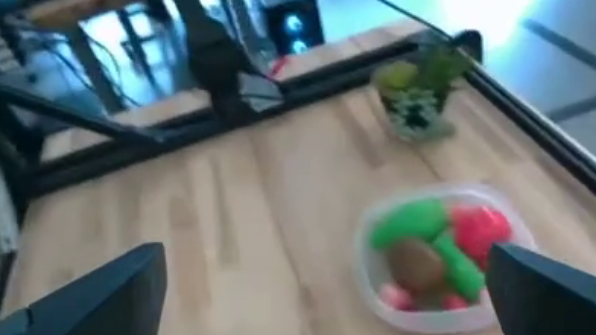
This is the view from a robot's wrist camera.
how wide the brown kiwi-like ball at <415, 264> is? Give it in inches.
2
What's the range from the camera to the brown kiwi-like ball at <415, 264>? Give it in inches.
19
